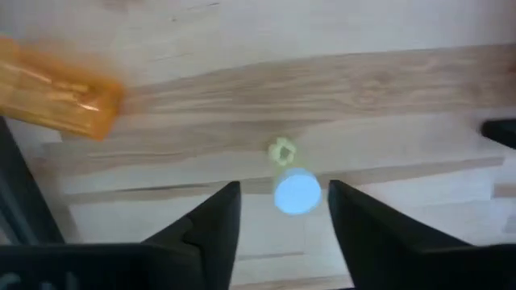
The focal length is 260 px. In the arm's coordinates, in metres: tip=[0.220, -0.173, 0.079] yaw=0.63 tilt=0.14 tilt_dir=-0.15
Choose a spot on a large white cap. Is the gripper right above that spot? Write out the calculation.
Large white cap: at (298, 188)
Going straight down, the gripper lands at: (262, 121)
Gap right in the image ≈ 0.013 m
Gap up in the image ≈ -0.017 m
Image right, in the arm's axes = (cos(yaw), sin(yaw)) = (cos(0.63), sin(0.63)) = (0.808, 0.589)
Image up, in the arm's axes = (-sin(yaw), cos(yaw)) = (-0.589, 0.808)
Move = gap right · image right + gap up · image up = 0.013 · (0.808, 0.589) + (-0.017) · (-0.589, 0.808) = (0.021, -0.006) m
Goal = tip + move = (0.220, -0.173) + (0.021, -0.006) = (0.241, -0.179) m
Distance to move = √(0.021² + (-0.006)²) = 0.022 m
Lined up (within 0.02 m)? 0.022 ≥ 0.02, so no
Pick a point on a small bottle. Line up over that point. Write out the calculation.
Small bottle: at (56, 97)
Going straight down, the gripper lands at: (262, 121)
Gap right in the image ≈ -0.125 m
Gap up in the image ≈ 0.026 m
Image right, in the arm's axes = (cos(yaw), sin(yaw)) = (cos(0.63), sin(0.63)) = (0.808, 0.589)
Image up, in the arm's axes = (-sin(yaw), cos(yaw)) = (-0.589, 0.808)
Move = gap right · image right + gap up · image up = -0.125 · (0.808, 0.589) + 0.026 · (-0.589, 0.808) = (-0.116, -0.053) m
Goal = tip + move = (0.220, -0.173) + (-0.116, -0.053) = (0.104, -0.226) m
Distance to move = √((-0.116)² + (-0.053)²) = 0.128 m
Already lined up (within 0.02 m)? 0.128 ≥ 0.02, so no
